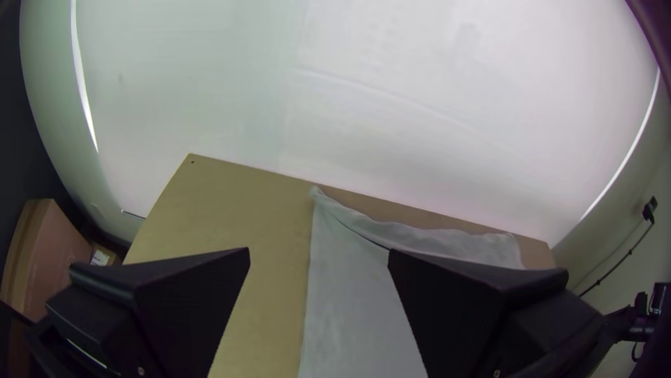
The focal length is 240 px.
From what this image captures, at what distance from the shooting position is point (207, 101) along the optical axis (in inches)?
16.45

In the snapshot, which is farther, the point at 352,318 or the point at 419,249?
the point at 419,249

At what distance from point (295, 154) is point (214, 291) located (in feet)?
1.45

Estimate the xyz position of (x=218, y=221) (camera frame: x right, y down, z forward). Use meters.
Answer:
(-0.180, 0.052, 0.399)

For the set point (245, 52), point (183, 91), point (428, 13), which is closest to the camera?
point (428, 13)

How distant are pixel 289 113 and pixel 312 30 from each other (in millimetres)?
164

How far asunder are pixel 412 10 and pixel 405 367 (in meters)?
0.56

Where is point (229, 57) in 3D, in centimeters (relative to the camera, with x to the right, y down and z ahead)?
(-15.9, -23.6, 35.5)

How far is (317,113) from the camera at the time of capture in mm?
430

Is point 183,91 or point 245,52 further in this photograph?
point 183,91

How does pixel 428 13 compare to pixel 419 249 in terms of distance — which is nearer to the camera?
pixel 428 13

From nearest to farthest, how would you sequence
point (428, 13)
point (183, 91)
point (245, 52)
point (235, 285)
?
point (235, 285)
point (428, 13)
point (245, 52)
point (183, 91)

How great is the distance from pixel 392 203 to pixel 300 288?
0.29m

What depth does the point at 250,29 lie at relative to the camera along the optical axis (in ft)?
1.04

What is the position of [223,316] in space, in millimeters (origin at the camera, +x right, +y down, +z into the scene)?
(-36, 46, 76)

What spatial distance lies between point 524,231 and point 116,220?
1672 millimetres

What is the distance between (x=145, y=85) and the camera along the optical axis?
0.38 metres

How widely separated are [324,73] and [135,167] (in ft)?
1.97

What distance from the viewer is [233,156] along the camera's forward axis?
20.11 inches

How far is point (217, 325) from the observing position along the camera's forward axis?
2.79 inches

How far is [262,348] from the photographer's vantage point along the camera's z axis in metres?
0.28

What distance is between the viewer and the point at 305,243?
0.41m

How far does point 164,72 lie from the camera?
365mm
